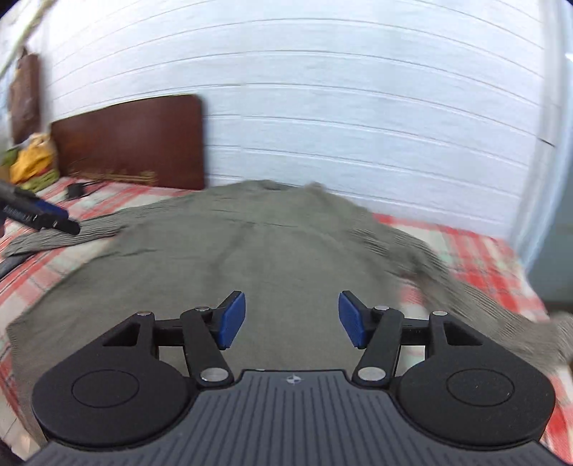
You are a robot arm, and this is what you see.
camera-to-spot at (224, 65) minus camera-to-spot at (186, 434)? 46.9cm, approximately.
What is the Euclidean distance between the spot at (469, 73) and the spot at (224, 65)? Straight line: 52.8cm.
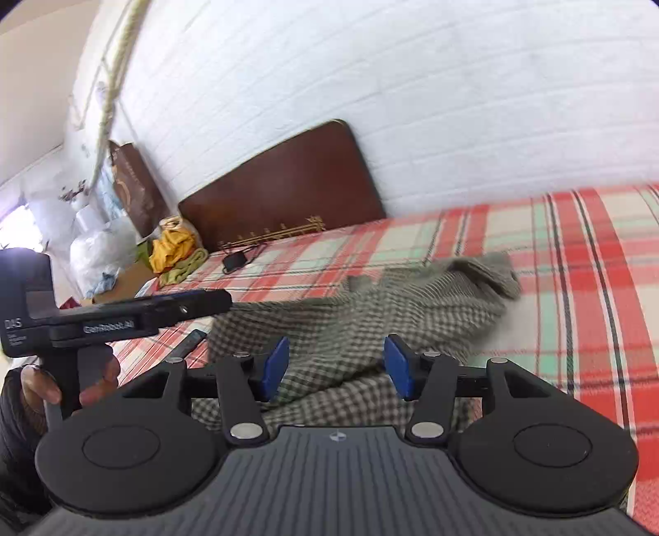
camera-to-spot at (332, 111) minus camera-to-spot at (427, 234)? 8.3cm, approximately.
What is the Euclidean distance between the spot at (82, 268) and the spot at (414, 88)? Straight line: 156.7cm.
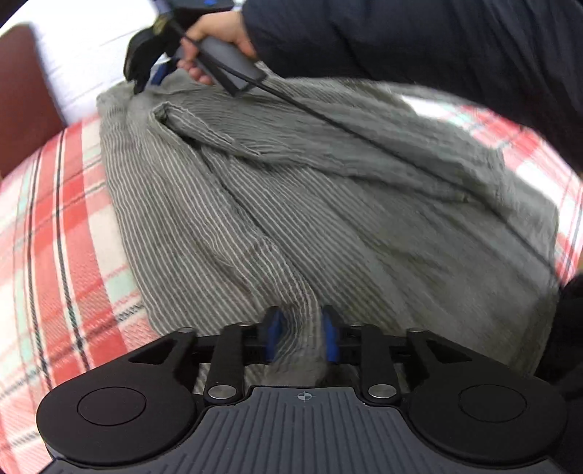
What is the Euclidean distance between the spot at (464, 303) and the spot at (223, 323)? Straight line: 16.3cm.
